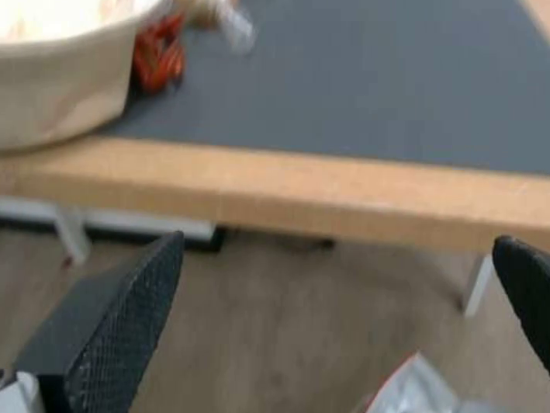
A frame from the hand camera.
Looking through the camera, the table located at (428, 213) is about 21 cm away.
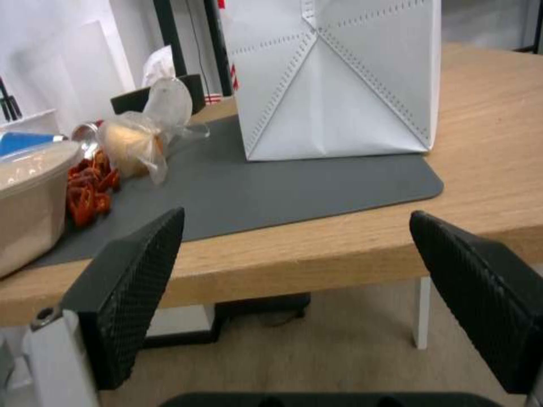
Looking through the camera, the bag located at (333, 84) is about 26 cm away.
